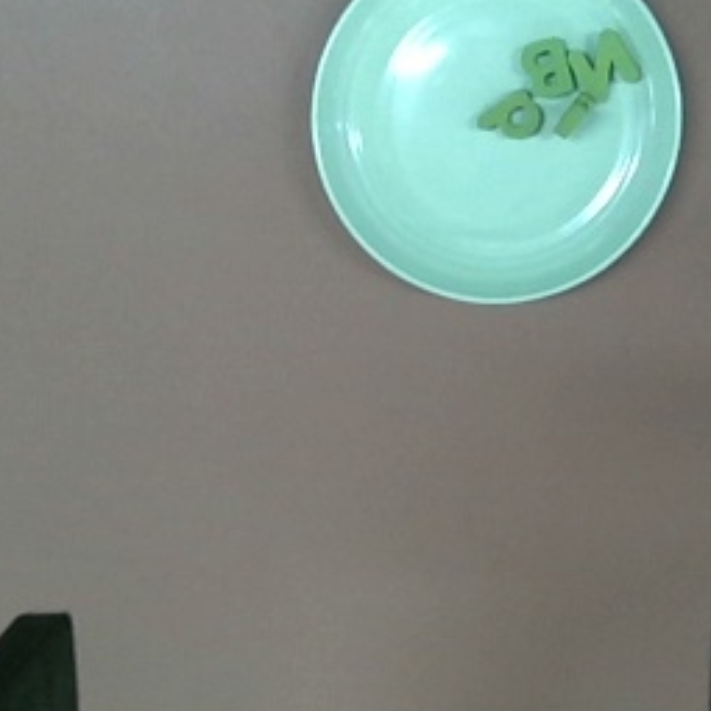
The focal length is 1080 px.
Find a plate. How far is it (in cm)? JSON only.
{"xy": [492, 20], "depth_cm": 59.3}
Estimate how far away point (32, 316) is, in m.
0.640
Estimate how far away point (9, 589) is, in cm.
67.1
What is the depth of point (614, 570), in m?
0.649
